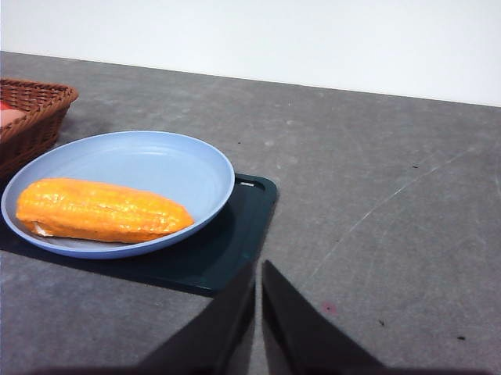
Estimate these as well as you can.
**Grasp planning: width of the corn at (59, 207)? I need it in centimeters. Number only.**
4.5

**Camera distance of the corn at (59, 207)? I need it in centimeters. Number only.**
26.3

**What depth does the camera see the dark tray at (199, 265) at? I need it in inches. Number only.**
10.9

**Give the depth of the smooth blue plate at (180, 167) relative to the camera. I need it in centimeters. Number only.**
38.0

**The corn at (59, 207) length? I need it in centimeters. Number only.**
12.9

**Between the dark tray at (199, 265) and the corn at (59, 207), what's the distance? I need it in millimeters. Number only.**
112

